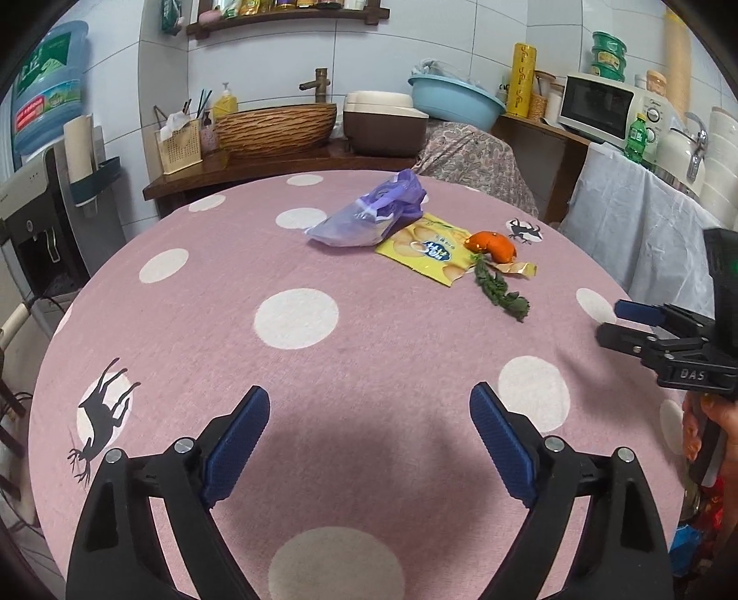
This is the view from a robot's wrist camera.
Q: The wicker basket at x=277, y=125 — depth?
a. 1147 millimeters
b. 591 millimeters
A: b
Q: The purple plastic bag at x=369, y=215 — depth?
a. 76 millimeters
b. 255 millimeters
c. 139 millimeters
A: b
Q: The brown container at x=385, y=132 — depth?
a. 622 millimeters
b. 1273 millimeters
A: a
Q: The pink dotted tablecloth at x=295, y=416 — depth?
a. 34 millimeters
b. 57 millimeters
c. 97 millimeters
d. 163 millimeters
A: d
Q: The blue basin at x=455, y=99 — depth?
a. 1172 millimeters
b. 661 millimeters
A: b
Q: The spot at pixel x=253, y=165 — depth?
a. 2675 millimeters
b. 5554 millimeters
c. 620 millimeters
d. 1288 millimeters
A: c
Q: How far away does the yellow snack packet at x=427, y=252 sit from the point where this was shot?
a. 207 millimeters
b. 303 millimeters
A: b
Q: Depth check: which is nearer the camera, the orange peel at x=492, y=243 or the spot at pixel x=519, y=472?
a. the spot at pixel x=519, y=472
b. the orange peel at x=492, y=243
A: a
